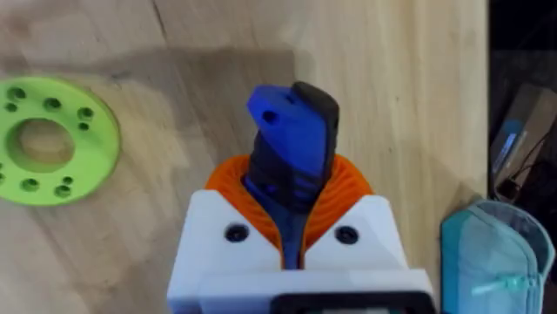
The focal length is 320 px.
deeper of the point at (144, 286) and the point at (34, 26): the point at (144, 286)
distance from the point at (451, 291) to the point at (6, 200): 49.8cm
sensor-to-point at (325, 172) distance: 15.4cm
